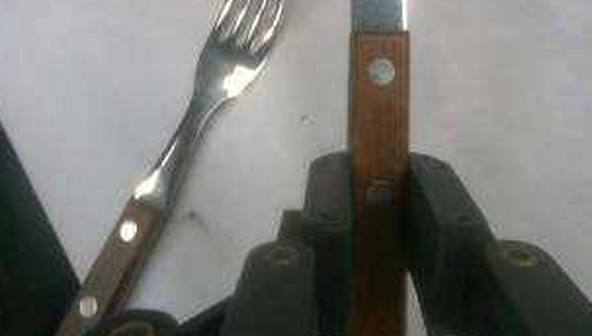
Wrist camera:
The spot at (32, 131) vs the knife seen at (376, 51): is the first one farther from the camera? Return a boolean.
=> true
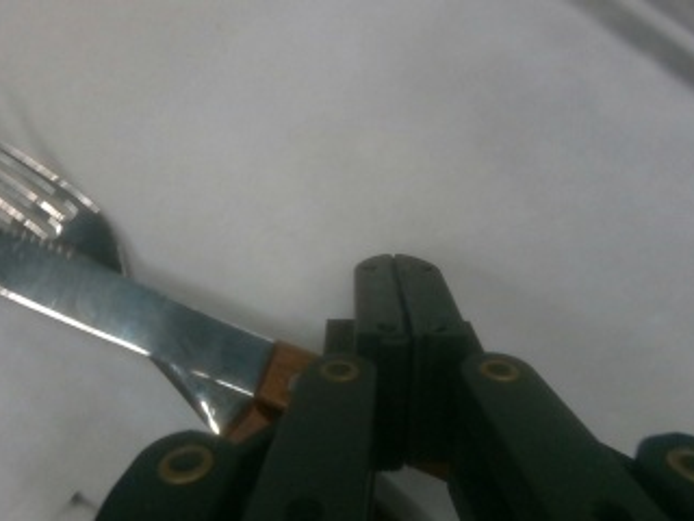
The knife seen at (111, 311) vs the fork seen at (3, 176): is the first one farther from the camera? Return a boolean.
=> false
